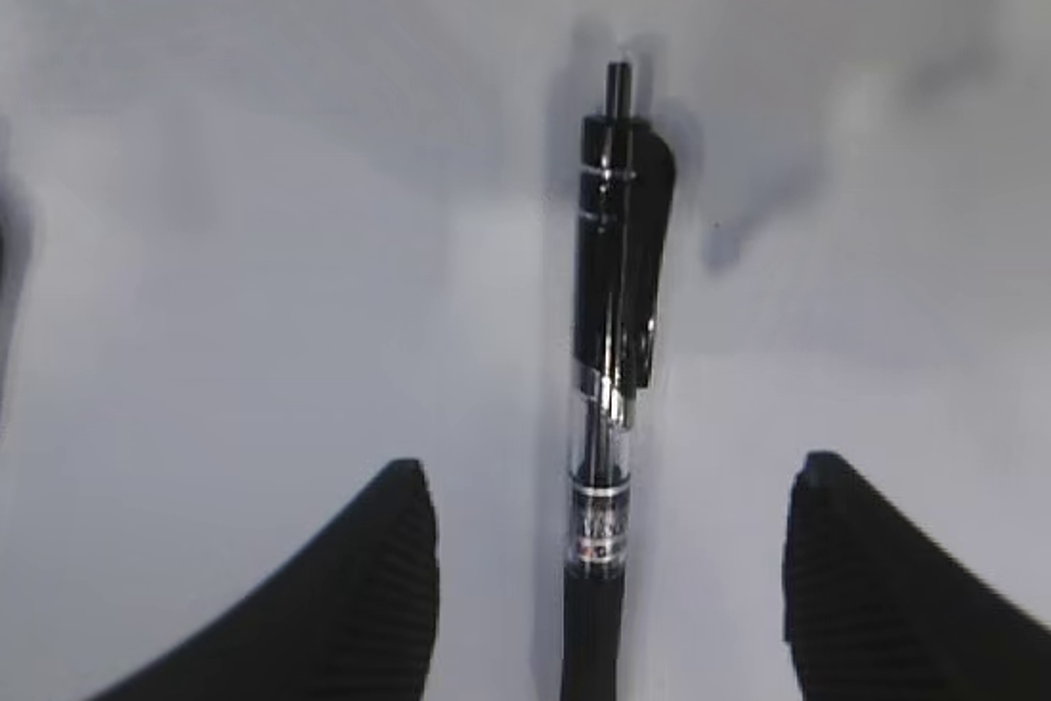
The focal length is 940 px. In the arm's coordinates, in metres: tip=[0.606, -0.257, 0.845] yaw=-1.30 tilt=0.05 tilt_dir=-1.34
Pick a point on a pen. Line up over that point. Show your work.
Pen: pixel (612, 440)
Going straight down, the gripper lands at: (588, 331)
Gap right in the picture ≈ 0.004 m
Gap up in the picture ≈ -0.021 m
Picture right, in the arm's axes = (cos(yaw), sin(yaw)) = (cos(-1.30), sin(-1.30)) = (0.267, -0.964)
Picture up, in the arm's axes = (-sin(yaw), cos(yaw)) = (0.964, 0.267)
Move = gap right × picture right + gap up × picture up = 0.004 × (0.267, -0.964) + (-0.021) × (0.964, 0.267) = (-0.019, -0.009) m
New position = tip + move = (0.606, -0.257) + (-0.019, -0.009) = (0.587, -0.266) m
Distance to move = √((-0.019)² + (-0.009)²) = 0.021 m
Lined up before moving (within 0.02 m)? 0.021 ≥ 0.02, so no
